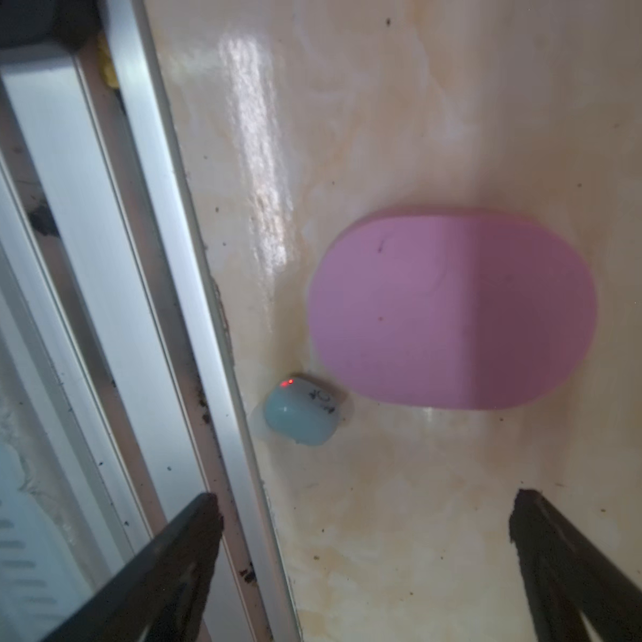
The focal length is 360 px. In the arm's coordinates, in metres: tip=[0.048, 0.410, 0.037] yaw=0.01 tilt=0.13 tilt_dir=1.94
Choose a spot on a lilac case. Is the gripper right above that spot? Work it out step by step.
Lilac case: at (452, 309)
Spot straight below the gripper: (369, 448)
Offset right in the image: about 0.018 m
Offset up in the image: about 0.056 m
Image right, in the arm's axes = (cos(yaw), sin(yaw)) = (cos(0.01), sin(0.01)) = (1.000, 0.010)
Image up, in the arm's axes = (-sin(yaw), cos(yaw)) = (-0.010, 1.000)
Move = offset right * image right + offset up * image up = 0.018 * (1.000, 0.010) + 0.056 * (-0.010, 1.000) = (0.017, 0.056) m
Target = tip + move = (0.048, 0.410) + (0.017, 0.056) = (0.065, 0.466) m
Length of the move = sqrt(0.017^2 + 0.056^2) = 0.059 m
Lined up (within 0.02 m)? 0.059 >= 0.02, so no
